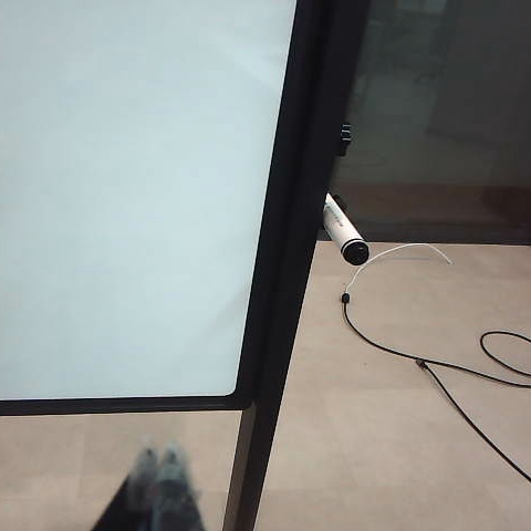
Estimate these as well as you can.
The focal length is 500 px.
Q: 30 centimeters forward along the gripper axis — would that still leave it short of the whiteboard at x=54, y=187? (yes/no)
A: No
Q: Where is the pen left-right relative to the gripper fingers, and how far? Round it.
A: 9 centimeters to the right
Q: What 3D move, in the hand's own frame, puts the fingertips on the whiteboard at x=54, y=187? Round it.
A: 9 centimeters to the left / 4 centimeters down / 23 centimeters forward
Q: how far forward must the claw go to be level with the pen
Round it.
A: 21 centimeters
